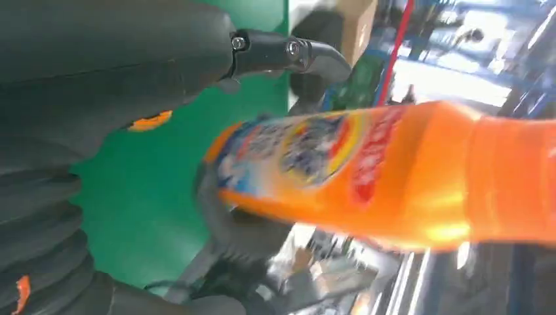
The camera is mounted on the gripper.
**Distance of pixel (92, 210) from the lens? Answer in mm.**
476 millimeters

